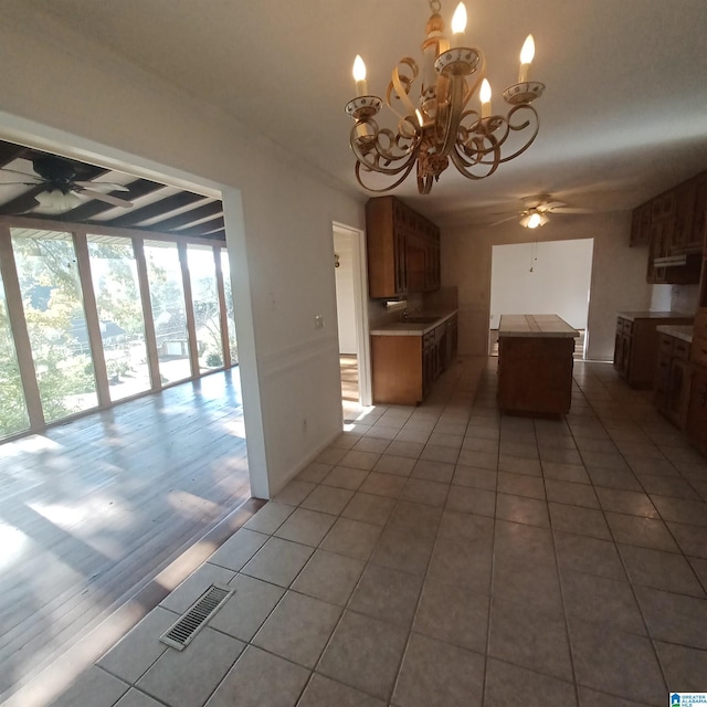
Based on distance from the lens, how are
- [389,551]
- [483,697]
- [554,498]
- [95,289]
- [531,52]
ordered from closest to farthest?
[531,52], [483,697], [389,551], [554,498], [95,289]

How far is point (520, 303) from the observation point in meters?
9.12

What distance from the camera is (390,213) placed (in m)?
4.10

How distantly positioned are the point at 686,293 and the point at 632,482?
356cm

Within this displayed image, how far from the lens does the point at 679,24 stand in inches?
57.7

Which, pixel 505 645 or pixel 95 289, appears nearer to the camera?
pixel 505 645

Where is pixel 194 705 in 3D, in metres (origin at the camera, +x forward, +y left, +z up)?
(1.28, 0.57, -1.26)

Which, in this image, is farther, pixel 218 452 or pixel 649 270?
pixel 649 270

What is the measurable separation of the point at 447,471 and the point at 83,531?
2506mm

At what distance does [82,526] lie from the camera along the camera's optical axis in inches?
91.4

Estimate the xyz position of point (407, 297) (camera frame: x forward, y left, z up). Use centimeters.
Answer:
(579, -87, 90)

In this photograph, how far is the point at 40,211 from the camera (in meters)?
3.93

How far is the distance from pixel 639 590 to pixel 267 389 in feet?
7.44

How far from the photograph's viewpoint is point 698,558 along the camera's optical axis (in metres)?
1.83

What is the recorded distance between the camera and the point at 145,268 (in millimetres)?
5320

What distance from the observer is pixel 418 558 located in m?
1.92

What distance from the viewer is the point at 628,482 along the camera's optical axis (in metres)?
2.53

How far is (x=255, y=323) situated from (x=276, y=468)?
108 centimetres

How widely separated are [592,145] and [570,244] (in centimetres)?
671

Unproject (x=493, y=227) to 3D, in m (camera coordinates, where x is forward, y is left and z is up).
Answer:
(6.23, -2.43, 2.20)

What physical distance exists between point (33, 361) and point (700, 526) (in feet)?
19.6

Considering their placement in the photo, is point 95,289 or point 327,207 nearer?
point 327,207

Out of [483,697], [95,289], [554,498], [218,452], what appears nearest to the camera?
[483,697]
